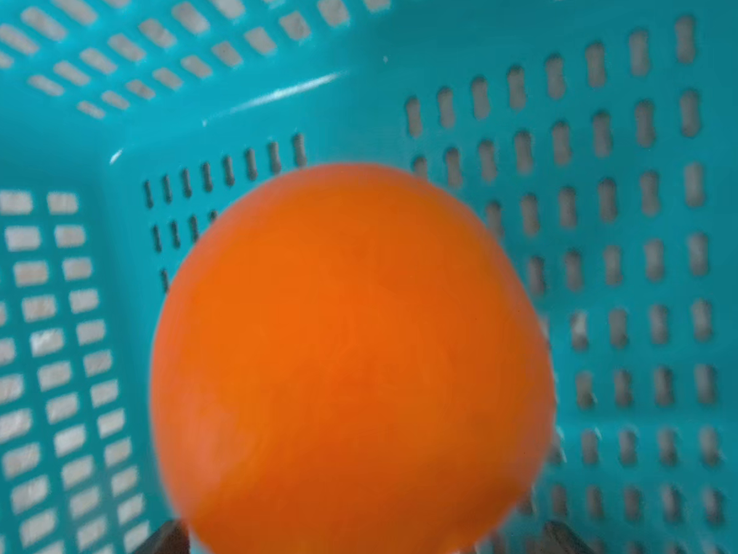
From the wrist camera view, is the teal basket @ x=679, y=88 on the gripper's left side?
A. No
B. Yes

A

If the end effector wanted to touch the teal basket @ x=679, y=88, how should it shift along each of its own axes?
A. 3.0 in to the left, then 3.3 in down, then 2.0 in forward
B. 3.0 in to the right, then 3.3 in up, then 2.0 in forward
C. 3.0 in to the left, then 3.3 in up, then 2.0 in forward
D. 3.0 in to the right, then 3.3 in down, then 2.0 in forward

B

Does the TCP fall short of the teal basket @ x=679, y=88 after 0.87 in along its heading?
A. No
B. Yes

B

